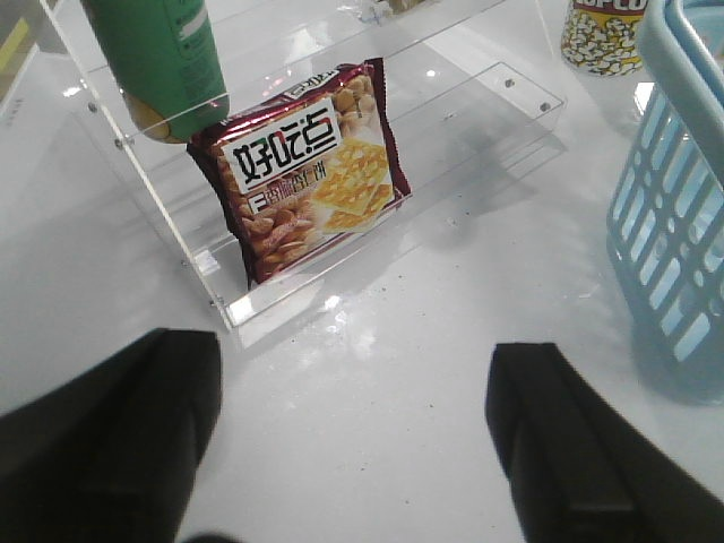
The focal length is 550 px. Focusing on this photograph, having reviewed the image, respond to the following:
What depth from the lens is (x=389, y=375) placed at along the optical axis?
37.8 cm

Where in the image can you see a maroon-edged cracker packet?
(311,170)

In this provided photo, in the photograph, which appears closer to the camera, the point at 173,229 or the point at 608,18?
the point at 173,229

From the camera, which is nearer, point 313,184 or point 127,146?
point 127,146

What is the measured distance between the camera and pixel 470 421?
35.8 cm

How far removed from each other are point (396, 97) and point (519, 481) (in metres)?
0.50

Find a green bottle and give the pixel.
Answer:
(160, 62)

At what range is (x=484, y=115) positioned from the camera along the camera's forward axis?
537 millimetres

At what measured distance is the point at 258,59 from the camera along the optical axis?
59.7 centimetres

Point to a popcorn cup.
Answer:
(600,34)

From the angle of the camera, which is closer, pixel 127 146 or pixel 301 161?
pixel 127 146

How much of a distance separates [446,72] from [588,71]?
14.4cm

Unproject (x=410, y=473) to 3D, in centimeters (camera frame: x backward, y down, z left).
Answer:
(-34.0, 13.9, -2.9)

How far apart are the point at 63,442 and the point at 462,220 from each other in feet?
1.34

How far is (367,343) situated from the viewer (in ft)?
1.29

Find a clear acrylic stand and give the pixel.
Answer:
(227, 307)

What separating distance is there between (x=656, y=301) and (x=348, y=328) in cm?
20.7

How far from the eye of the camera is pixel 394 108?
21.50 inches

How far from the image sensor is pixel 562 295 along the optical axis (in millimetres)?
414

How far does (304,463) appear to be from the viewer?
0.34 metres

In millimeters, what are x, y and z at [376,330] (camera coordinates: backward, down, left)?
(-399, 61, -9)
